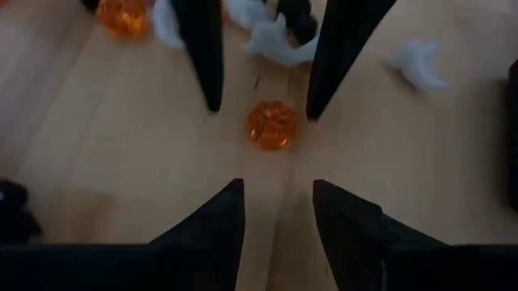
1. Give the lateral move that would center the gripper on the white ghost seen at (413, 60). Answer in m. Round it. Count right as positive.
0.07
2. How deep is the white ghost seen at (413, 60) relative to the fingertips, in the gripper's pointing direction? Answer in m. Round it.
0.05
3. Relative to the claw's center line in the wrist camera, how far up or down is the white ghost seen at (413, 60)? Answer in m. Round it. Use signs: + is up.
0.05
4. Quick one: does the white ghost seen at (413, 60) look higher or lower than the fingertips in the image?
higher
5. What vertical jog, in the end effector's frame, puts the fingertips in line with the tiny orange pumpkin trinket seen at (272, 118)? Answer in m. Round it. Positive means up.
0.03
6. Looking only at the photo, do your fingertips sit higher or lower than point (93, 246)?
higher
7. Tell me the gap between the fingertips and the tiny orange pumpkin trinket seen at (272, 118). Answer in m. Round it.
0.04
